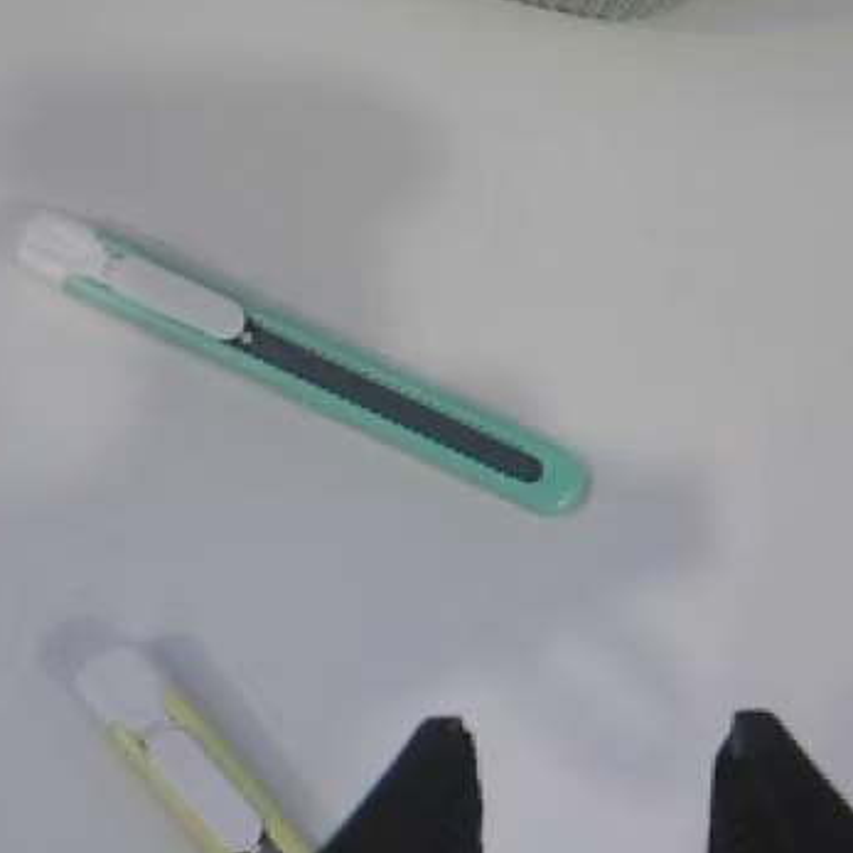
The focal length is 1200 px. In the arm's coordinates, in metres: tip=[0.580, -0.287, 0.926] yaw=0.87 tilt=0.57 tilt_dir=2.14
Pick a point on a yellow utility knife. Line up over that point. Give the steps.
Yellow utility knife: pixel (195, 775)
Going straight down, the gripper lands at: (453, 691)
Error right in the image ≈ -0.050 m
Error up in the image ≈ -0.015 m
Image right, in the arm's axes = (cos(yaw), sin(yaw)) = (cos(0.87), sin(0.87)) = (0.645, 0.764)
Image up, in the arm's axes = (-sin(yaw), cos(yaw)) = (-0.764, 0.645)
Move = error right × image right + error up × image up = -0.050 × (0.645, 0.764) + (-0.015) × (-0.764, 0.645) = (-0.021, -0.048) m
New position = tip + move = (0.580, -0.287) + (-0.021, -0.048) = (0.559, -0.335) m
Distance to move = √((-0.021)² + (-0.048)²) = 0.052 m
Lined up before the move (within 0.02 m)? 0.052 ≥ 0.02, so no
